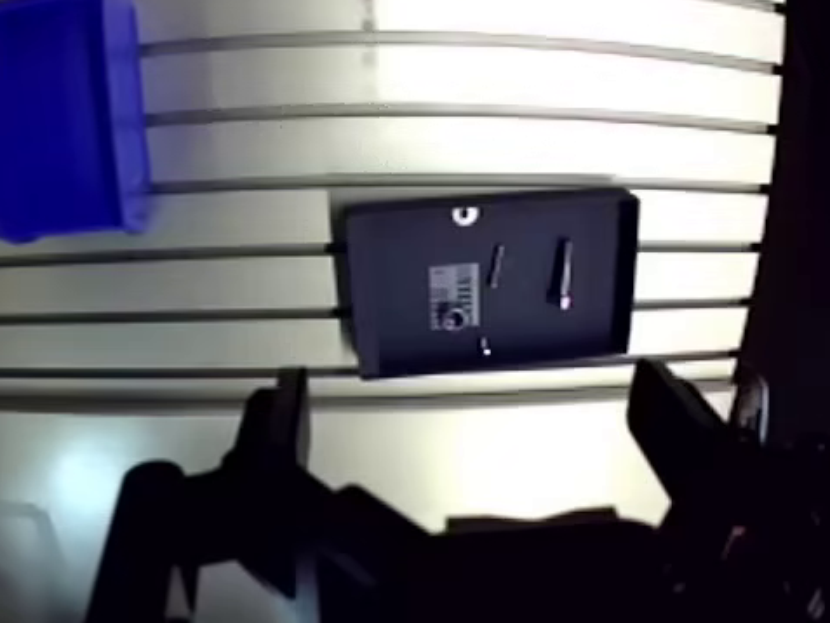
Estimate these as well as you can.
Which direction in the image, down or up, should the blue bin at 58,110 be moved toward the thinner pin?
Down.
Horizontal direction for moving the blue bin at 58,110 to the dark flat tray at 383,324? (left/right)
Right.
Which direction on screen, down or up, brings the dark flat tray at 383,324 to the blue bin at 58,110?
Up.
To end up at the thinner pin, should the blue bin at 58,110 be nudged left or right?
Right.
